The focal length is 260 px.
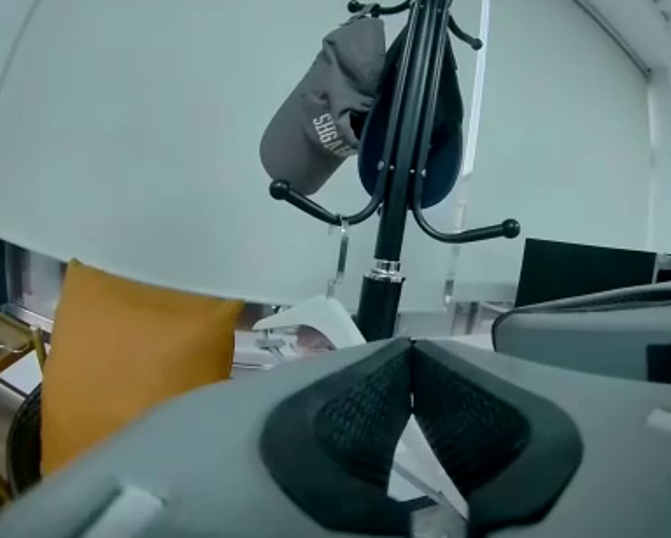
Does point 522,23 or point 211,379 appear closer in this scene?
point 211,379

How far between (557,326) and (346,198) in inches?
27.70

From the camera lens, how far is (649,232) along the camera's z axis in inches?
41.37

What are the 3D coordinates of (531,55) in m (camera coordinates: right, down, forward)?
(0.817, -0.926, 0.694)

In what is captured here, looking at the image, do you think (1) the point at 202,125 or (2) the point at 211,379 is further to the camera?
(1) the point at 202,125

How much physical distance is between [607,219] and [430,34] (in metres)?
1.525

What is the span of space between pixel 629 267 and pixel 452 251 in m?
0.523

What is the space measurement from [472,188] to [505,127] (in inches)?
12.02

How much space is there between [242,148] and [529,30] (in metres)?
1.326

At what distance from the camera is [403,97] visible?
0.880 feet

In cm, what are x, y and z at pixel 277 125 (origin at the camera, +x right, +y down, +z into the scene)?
(-8.8, -19.1, 33.6)

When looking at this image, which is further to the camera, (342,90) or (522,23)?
(522,23)

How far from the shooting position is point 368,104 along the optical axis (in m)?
0.303

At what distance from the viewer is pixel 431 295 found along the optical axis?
0.843 m

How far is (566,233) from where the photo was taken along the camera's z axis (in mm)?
902

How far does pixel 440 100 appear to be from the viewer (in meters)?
0.306

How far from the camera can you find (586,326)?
6.5 centimetres

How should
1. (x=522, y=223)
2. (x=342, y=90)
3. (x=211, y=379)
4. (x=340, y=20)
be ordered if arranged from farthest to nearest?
(x=522, y=223) → (x=340, y=20) → (x=211, y=379) → (x=342, y=90)

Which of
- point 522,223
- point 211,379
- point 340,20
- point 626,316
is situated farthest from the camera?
point 522,223

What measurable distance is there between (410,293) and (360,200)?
33.7 centimetres

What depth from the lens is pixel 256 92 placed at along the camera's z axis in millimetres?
641

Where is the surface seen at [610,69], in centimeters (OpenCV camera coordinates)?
(165.6, -120.0, 74.7)

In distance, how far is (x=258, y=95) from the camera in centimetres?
64.5
